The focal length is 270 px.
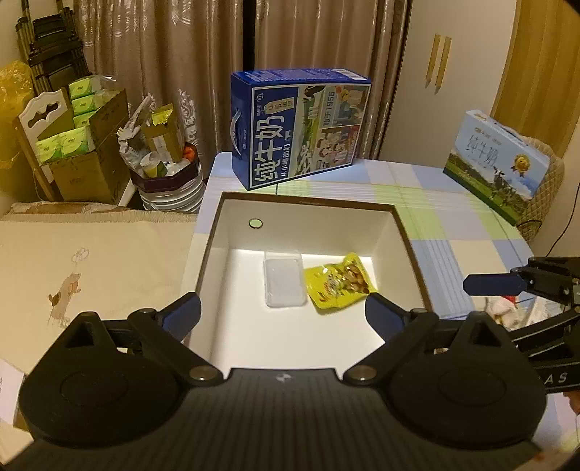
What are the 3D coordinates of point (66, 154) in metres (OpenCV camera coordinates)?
(-0.766, -0.264, 0.696)

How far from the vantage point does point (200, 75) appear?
4.189 feet

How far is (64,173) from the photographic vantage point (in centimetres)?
78.2

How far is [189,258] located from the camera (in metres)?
0.408

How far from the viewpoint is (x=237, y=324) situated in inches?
13.38

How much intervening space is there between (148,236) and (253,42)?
1.100m

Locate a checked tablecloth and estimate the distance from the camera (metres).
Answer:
(453,217), 0.537 metres

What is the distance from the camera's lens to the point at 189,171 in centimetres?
101.5

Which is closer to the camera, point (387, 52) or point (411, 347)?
point (411, 347)

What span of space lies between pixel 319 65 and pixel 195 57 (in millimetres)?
670

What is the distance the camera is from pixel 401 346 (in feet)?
0.226

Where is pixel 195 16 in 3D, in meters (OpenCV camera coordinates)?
(-0.460, -1.103, 1.018)

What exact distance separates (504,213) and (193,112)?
1575 mm

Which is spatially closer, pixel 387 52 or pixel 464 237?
pixel 464 237

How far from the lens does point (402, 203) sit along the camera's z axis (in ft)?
1.820

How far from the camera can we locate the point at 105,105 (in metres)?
0.790

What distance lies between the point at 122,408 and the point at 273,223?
1.147ft

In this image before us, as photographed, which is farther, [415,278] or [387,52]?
[387,52]
